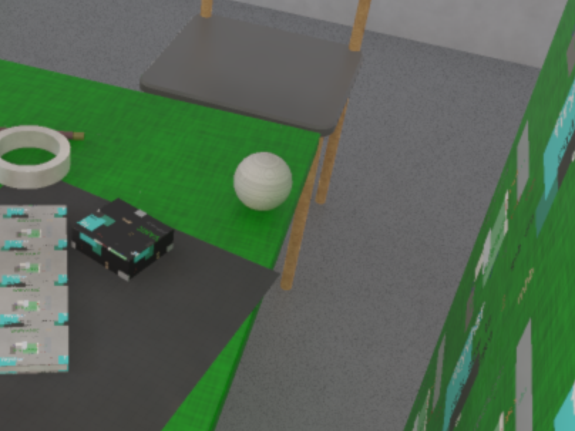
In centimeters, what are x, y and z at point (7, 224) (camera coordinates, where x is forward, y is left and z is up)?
(87.2, 29.9, -0.9)

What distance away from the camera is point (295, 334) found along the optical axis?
6.284ft

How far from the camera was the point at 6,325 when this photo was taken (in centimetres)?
75.8

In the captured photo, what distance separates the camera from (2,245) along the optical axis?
84.4cm

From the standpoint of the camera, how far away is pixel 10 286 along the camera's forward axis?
799 millimetres

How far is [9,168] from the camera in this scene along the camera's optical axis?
929mm

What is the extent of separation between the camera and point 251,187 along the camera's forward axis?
938 millimetres

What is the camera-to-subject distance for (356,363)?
187.7 centimetres

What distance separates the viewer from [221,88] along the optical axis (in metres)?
1.822

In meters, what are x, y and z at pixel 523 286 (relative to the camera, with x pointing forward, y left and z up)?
(0.817, -0.217, -0.066)
